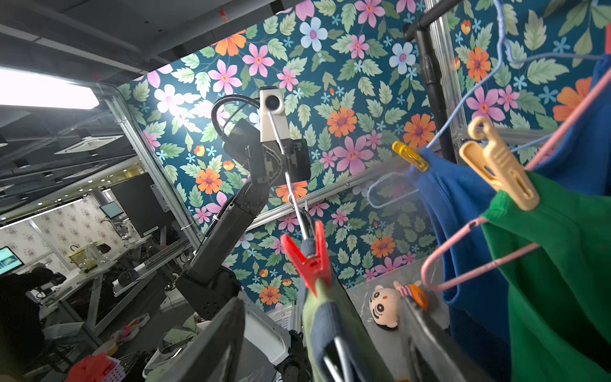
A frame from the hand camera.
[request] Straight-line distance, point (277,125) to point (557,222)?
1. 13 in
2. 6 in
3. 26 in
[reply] 1
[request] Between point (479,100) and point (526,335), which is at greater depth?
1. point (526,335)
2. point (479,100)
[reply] 2
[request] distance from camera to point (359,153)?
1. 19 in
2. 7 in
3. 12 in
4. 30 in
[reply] 4
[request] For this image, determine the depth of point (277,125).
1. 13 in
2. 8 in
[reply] 1
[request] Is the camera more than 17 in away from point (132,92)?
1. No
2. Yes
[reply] 2
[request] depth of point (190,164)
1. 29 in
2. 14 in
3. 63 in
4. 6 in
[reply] 1
